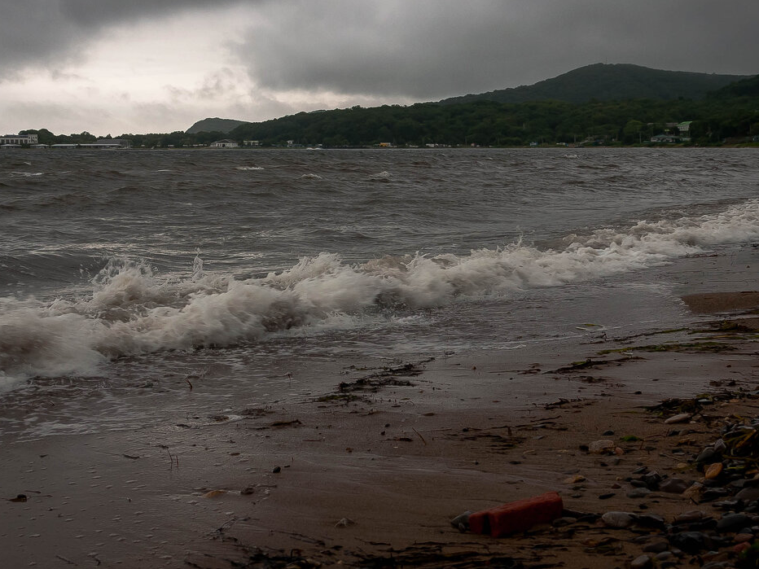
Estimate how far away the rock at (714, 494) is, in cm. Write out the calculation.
Edge pixels: (701, 495), (728, 492)
Actual size ≈ 11.6 cm
Size in the image = sqrt((728 - 701)^2 + (495 - 492)^2) = 27 px
Focal length ≈ 700 px
Distance = focal length * actual size / size in the image = 700 * 11.6 / 27 = 300.7 cm
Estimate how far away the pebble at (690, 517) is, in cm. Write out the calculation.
Edge pixels: (673, 521), (708, 517)
Actual size ≈ 13.4 cm
Size in the image = sqrt((708 - 673)^2 + (521 - 517)^2) = 35 px
Distance = focal length * actual size / size in the image = 700 * 13.4 / 35 = 268.0 cm
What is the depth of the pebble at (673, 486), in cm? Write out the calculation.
Edge pixels: (659, 483), (689, 486)
Actual size ≈ 13.2 cm
Size in the image = sqrt((689 - 659)^2 + (486 - 483)^2) = 30 px
Distance = focal length * actual size / size in the image = 700 * 13.2 / 30 = 308.0 cm
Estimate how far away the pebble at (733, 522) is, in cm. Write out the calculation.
Edge pixels: (716, 523), (751, 521)
Actual size ≈ 13.2 cm
Size in the image = sqrt((751 - 716)^2 + (523 - 521)^2) = 35 px
Distance = focal length * actual size / size in the image = 700 * 13.2 / 35 = 264.0 cm
